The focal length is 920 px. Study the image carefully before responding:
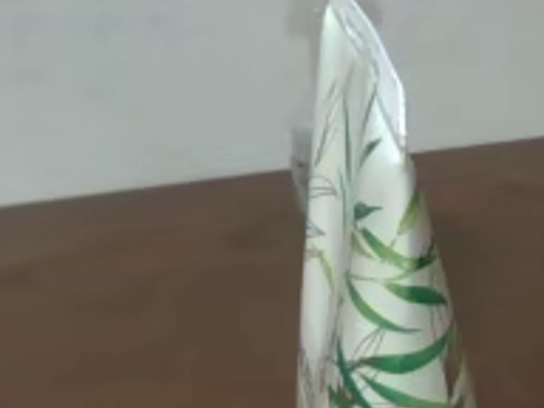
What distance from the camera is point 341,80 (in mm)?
158

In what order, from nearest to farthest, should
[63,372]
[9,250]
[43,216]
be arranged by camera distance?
[63,372], [9,250], [43,216]

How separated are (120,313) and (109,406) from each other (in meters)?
0.08

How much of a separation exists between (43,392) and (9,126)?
221 mm

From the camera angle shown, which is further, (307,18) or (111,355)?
(307,18)

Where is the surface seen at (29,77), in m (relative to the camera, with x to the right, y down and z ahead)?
(-0.146, -0.075, 0.575)

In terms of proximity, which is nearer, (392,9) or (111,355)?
(111,355)

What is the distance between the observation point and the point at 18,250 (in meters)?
0.56

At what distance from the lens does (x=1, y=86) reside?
1.894ft

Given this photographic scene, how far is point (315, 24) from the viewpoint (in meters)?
0.57

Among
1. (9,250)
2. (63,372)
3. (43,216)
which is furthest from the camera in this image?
(43,216)

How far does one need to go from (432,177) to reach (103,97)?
0.690ft

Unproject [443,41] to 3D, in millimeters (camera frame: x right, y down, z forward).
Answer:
(107, -100, 575)

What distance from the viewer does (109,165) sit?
60.2cm

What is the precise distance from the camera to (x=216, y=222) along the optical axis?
557 millimetres

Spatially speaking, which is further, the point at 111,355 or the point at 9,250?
the point at 9,250

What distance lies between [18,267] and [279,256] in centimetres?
15.3

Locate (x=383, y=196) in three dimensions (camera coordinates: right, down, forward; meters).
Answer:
(0.019, -0.001, 0.152)

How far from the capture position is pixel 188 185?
2.009 feet

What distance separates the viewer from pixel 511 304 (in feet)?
1.44

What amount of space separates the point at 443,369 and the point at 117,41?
0.44 meters

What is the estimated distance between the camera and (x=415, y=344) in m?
0.16

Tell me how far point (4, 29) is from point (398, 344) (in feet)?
1.51
